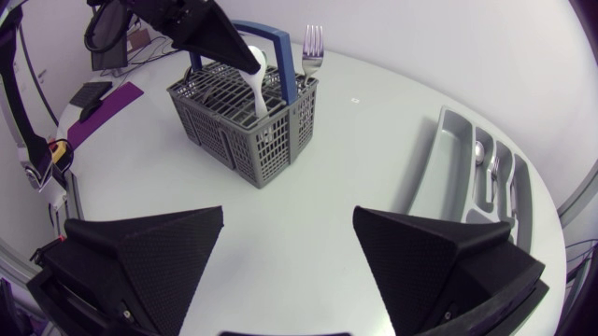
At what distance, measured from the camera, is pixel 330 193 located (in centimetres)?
30.7

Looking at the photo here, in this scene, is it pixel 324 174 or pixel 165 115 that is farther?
pixel 165 115

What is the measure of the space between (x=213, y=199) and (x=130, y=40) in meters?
2.254

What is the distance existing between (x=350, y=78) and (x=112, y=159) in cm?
65.0

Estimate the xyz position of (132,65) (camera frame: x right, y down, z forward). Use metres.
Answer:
(-0.840, -0.487, 0.818)

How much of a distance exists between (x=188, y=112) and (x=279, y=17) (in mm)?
669

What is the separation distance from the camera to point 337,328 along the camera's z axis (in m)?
0.180

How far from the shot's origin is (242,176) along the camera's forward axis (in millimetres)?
329

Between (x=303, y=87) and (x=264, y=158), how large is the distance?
110 millimetres

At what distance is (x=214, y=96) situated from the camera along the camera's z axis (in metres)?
0.279

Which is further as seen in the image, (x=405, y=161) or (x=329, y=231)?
(x=405, y=161)

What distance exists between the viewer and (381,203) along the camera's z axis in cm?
29.0

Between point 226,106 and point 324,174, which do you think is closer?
point 226,106

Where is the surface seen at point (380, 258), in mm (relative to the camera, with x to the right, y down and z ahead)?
(35, 40, 71)

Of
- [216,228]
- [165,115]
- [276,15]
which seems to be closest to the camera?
[216,228]

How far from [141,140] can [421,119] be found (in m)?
0.656

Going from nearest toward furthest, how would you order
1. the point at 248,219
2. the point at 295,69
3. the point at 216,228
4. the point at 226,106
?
the point at 216,228 < the point at 226,106 < the point at 248,219 < the point at 295,69

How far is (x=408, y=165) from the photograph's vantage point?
337 millimetres

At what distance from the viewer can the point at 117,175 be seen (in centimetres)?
33.5

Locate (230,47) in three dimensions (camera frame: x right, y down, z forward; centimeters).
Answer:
(-5.3, -9.6, 16.3)

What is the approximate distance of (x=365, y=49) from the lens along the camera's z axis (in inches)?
24.62

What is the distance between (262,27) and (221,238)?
0.268 m

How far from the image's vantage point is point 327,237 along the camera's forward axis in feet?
0.857
